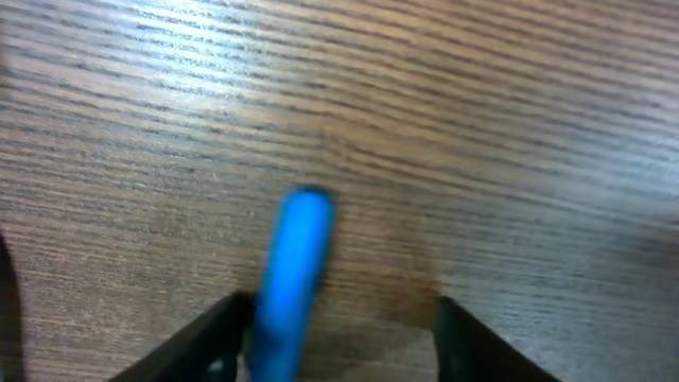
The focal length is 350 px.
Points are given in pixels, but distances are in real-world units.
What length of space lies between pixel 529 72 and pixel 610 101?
22 mm

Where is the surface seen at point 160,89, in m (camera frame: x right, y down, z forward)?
(-0.043, -0.024, 0.082)

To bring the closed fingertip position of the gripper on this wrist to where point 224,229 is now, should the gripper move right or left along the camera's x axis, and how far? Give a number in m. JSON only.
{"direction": "left", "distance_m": 0.030}

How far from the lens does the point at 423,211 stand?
0.089m

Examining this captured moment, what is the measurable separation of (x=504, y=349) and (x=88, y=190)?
103mm

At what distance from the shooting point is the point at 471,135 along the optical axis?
0.277 feet

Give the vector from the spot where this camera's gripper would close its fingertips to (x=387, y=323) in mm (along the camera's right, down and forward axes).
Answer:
(14, 4, 3)

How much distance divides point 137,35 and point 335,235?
0.067 m

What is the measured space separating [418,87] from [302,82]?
0.090 ft

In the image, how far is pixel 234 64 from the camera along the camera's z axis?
0.080 m

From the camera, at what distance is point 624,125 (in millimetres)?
84

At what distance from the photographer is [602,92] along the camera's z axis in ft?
0.269

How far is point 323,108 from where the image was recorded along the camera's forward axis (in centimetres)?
8.3

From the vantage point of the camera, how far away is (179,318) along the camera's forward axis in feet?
0.320

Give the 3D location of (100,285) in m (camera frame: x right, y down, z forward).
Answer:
(-0.067, 0.026, 0.095)

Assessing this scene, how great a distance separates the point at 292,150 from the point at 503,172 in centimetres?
5.3

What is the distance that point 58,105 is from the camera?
83 millimetres

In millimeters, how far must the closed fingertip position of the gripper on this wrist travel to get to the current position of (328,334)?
9

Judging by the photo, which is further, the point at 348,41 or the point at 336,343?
the point at 336,343

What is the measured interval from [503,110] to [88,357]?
135 millimetres

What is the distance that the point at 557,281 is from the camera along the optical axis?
3.73 inches

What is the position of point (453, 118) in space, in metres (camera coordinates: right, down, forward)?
(0.027, -0.018, 0.083)

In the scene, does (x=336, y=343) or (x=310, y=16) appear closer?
(x=310, y=16)
